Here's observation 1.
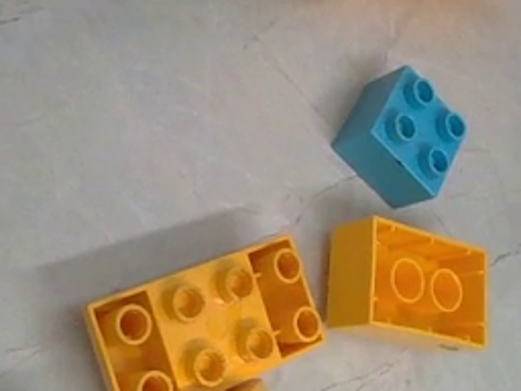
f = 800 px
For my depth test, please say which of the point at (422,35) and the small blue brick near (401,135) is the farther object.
The point at (422,35).

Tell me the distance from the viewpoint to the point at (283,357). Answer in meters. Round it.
0.21 m.

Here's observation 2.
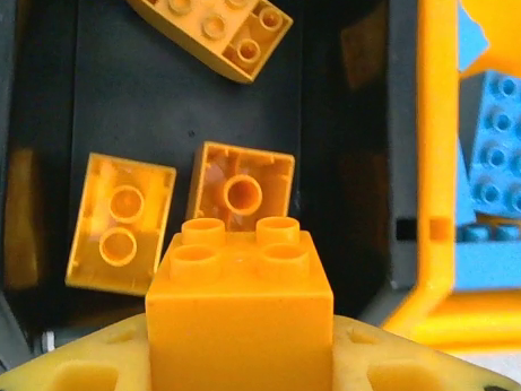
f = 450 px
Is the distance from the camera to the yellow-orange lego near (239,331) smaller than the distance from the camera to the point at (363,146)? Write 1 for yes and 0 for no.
1

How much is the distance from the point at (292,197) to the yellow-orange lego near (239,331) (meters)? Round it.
0.13 m.

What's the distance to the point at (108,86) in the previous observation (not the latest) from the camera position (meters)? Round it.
0.22 m.

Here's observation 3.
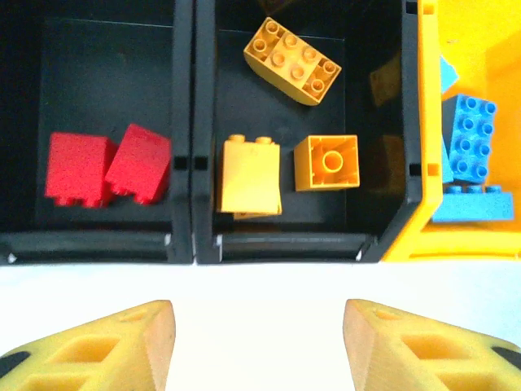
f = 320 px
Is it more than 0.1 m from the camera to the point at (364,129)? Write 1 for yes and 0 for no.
1

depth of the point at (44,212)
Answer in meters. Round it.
0.22 m.

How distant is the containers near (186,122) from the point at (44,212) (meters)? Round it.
0.14 m.

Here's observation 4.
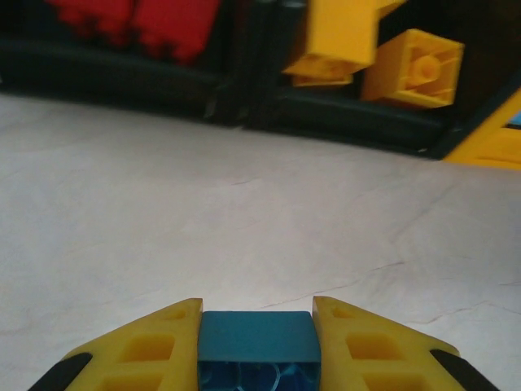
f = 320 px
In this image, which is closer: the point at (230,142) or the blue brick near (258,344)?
The blue brick near (258,344).

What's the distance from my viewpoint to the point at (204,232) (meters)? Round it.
0.19 m.

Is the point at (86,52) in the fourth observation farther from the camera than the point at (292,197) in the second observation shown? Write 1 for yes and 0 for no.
0

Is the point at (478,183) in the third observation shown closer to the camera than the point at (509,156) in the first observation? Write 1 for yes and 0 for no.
1

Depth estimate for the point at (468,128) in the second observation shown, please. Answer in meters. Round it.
0.20 m.

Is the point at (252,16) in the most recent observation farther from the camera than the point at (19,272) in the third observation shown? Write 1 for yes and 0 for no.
0

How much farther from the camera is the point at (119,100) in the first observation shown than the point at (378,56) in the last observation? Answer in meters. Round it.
0.04 m.

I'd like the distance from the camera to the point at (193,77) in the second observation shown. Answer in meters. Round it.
0.19 m.

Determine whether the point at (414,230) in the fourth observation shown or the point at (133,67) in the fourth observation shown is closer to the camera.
The point at (133,67) in the fourth observation shown.

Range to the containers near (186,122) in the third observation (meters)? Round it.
0.16 m.

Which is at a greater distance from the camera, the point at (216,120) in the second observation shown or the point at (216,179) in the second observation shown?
The point at (216,120) in the second observation shown.

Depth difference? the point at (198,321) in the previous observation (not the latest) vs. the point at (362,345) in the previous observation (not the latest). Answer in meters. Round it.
0.15 m.

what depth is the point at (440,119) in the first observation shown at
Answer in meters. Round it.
0.26 m.

